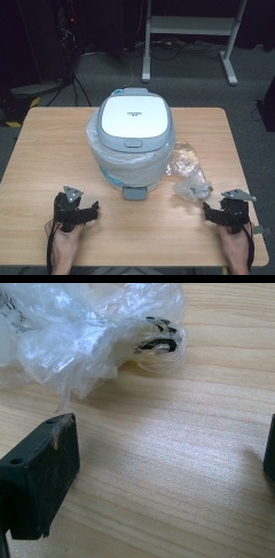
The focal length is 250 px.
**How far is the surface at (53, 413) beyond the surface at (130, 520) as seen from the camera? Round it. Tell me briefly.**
Just about 1 inch.

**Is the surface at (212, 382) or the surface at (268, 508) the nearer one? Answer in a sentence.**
It looks like the surface at (268, 508) is nearer.

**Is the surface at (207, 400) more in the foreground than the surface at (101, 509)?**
No.

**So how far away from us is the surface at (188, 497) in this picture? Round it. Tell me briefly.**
Around 4 inches.

